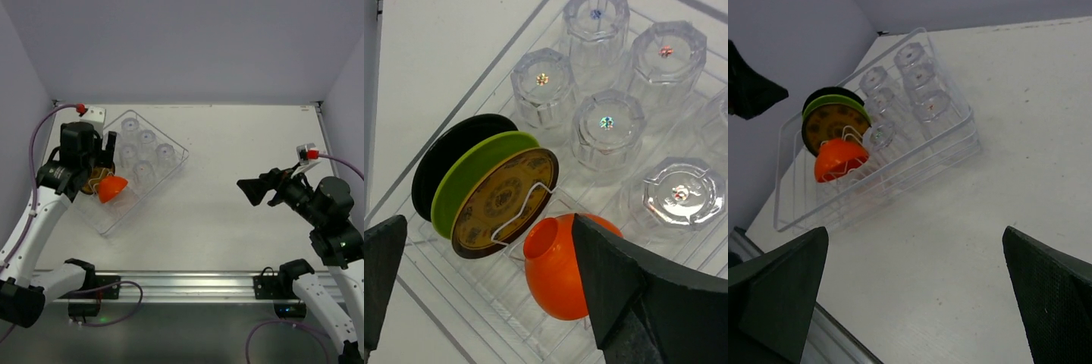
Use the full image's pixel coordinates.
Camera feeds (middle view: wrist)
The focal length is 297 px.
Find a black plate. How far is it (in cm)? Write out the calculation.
Location: (437, 163)
Opposite edges: (412, 202), (497, 113)
Apparent span = √((497 - 412)² + (202 - 113)²) = 123 px
Real span ≈ 12.7 cm
Depth = focal length · real span / apparent span = 297 · 12.7 / 123 = 30.7 cm
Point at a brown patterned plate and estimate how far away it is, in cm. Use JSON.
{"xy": [502, 201], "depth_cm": 33.2}
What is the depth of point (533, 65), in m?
0.30
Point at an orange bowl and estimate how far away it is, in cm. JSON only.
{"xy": [559, 273], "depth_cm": 26.7}
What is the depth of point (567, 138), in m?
0.40
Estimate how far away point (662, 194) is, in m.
0.26
